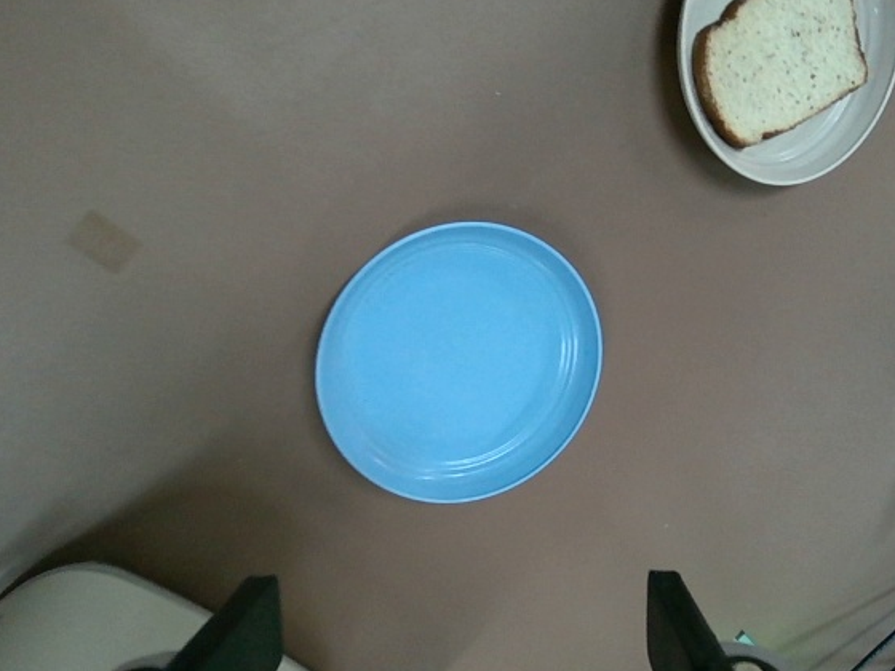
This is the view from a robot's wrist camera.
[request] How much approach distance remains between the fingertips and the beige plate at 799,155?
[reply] 33.2 centimetres.
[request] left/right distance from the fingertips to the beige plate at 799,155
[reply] Right by 23.7 centimetres.
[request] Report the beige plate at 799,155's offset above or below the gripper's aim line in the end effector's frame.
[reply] Up by 18.5 centimetres.
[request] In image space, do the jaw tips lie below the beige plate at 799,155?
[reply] Yes.
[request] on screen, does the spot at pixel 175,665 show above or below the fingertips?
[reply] Below.
